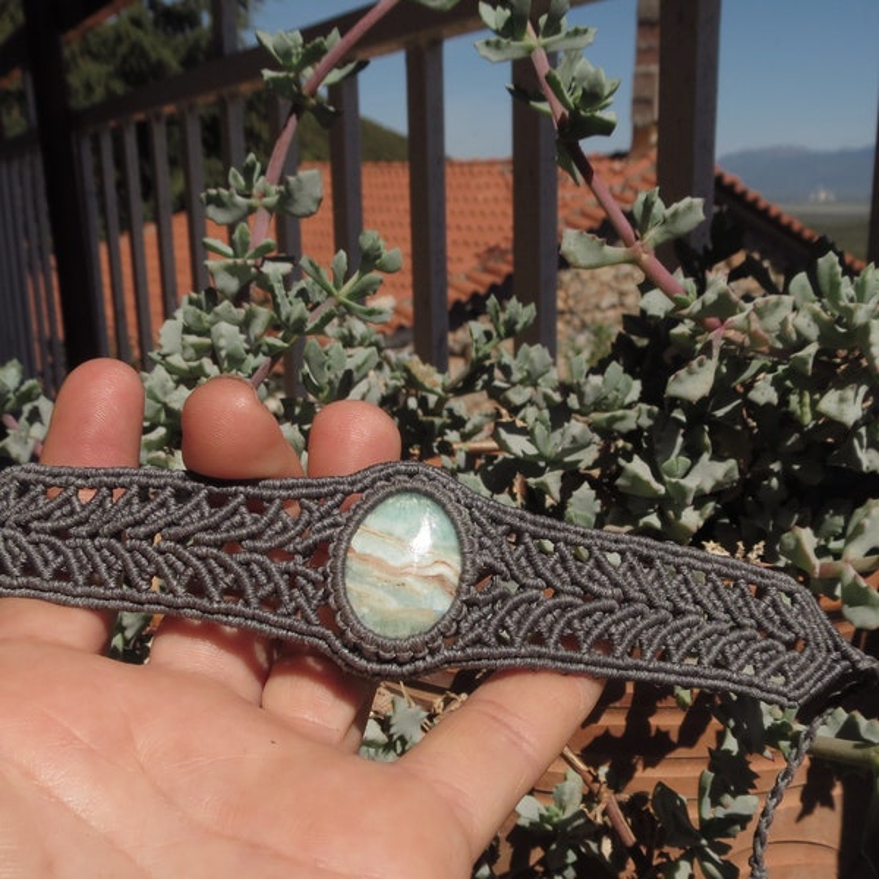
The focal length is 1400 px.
(1) i need the depth for the blue aragonite stone
[centimeters] Just the number.
Solution: 27.9
(2) Planning a pinch grasp on the blue aragonite stone: how wide is it in centimeters? Just the number.
Solution: 2.3
(3) Tell me how far into the scene the dangling cord tie sits, measured from the camera. [centimeters] Just the number.
Solution: 26.9
(4) How far do you reckon the dangling cord tie at [780, 794] is from the blue aragonite stone at [403, 566] in centimeters? Just the number.
Solution: 8.5
